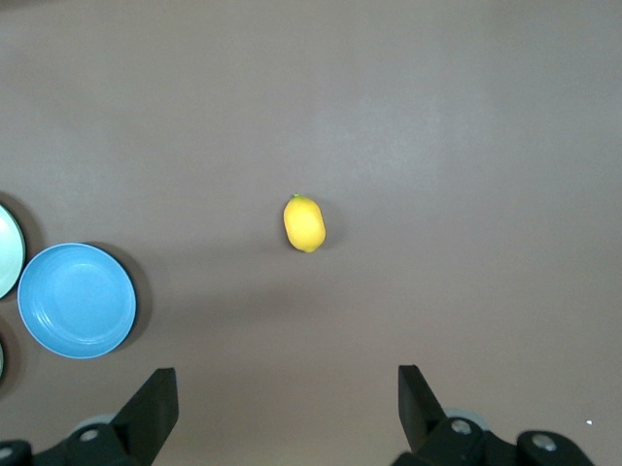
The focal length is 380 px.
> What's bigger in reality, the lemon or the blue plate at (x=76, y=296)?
blue plate
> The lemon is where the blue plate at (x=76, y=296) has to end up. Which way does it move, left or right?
right
